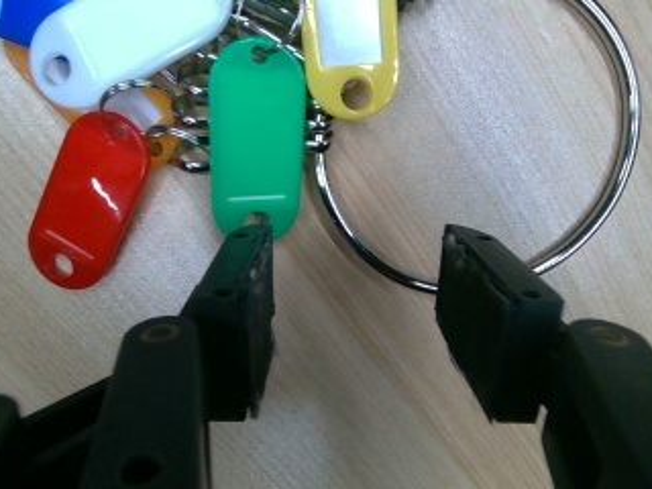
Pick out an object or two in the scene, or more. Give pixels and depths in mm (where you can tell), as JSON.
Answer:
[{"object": "white tag", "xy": [129, 41], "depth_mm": 94}, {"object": "green tag", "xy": [259, 137], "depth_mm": 102}, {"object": "large metal ring", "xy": [545, 153]}, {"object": "yellow tag", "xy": [353, 49], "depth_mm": 99}, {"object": "red tag", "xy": [86, 198], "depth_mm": 105}]

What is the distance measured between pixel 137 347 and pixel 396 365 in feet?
0.28

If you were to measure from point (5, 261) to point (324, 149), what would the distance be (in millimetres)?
87

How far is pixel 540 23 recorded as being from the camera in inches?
4.52

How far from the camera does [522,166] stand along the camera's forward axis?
4.83 inches

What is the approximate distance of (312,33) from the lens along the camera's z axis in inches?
3.81

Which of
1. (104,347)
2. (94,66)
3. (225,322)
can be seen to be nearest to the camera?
(225,322)

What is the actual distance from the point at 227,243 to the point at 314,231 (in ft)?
0.11

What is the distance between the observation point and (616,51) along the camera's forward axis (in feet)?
0.38

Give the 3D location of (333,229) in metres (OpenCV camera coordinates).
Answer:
(0.002, -0.004, 0.120)

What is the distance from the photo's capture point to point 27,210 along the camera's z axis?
0.11m

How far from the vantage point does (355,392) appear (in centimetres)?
13.1

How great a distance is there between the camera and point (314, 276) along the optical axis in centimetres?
12.2

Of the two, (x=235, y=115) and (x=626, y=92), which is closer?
(x=235, y=115)

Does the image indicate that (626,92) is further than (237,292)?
Yes

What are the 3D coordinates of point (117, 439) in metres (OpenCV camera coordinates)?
(-0.024, 0.022, 0.050)

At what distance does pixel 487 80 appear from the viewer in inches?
4.59

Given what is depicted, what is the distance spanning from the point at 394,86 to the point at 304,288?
0.06 meters
